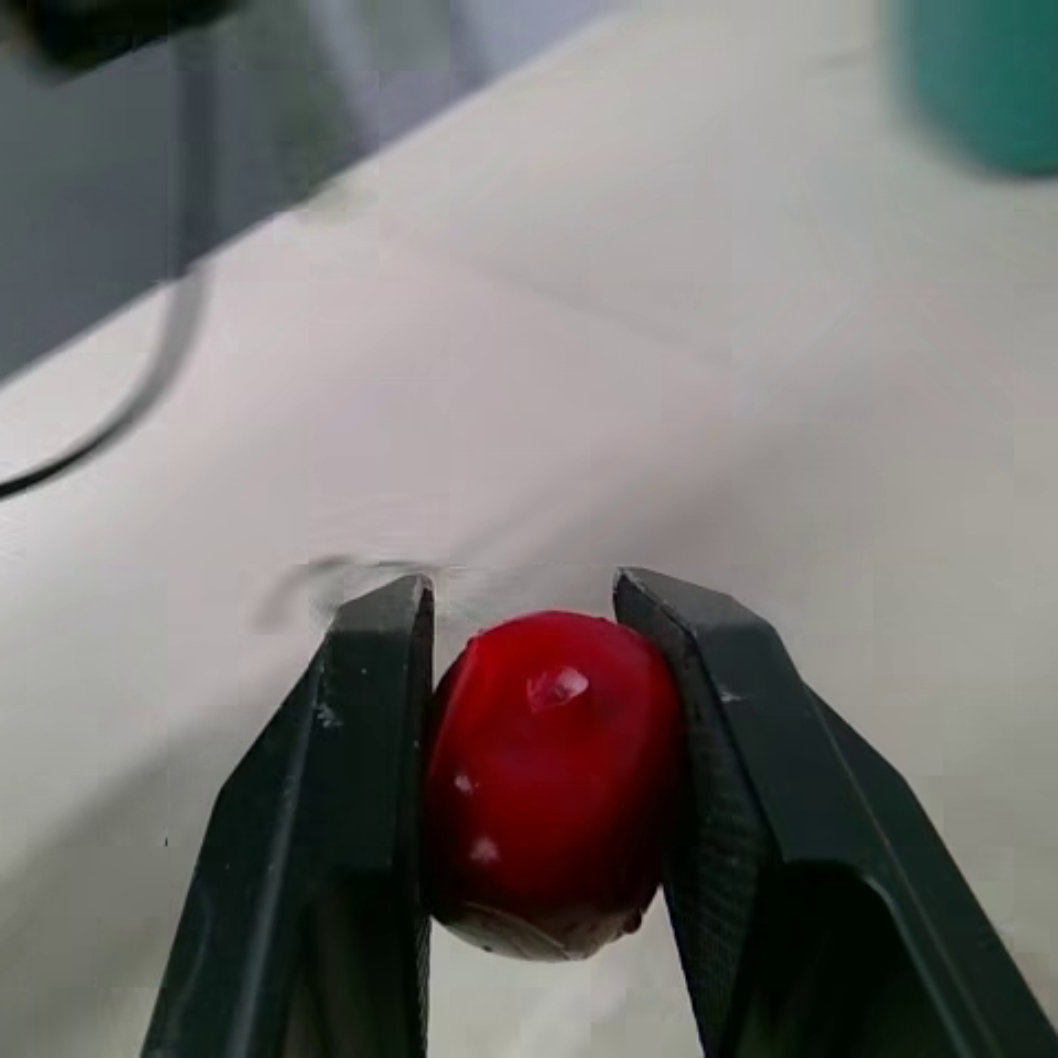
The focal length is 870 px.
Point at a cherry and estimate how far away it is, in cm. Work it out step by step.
Pixel: (543, 776)
Endpoints: (527, 957), (576, 614)
Size in the image = √((576 - 527)² + (957 - 614)²) = 346 px
Actual size ≈ 2.9 cm
Depth = focal length × actual size / size in the image = 870 × 2.9 / 346 = 7.3 cm
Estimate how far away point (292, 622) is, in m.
0.348
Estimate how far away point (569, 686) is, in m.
0.072
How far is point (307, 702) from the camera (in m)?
0.069
